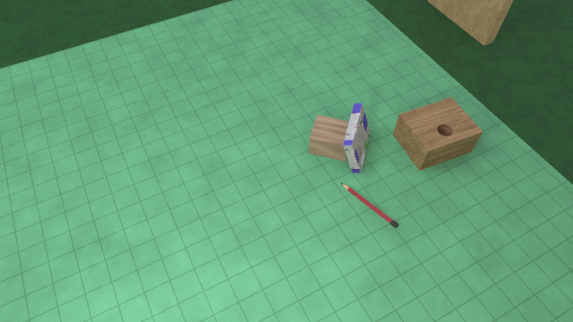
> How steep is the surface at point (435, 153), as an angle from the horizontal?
About 89°
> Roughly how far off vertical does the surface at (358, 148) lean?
About 19°
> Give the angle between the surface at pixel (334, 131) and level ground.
About 0°
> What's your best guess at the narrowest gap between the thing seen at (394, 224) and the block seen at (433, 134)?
About 4 inches
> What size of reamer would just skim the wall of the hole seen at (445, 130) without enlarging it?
About 1 inch
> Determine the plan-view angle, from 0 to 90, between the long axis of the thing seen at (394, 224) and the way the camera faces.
About 45°
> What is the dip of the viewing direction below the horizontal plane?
About 54°
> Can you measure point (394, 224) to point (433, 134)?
About 6 inches
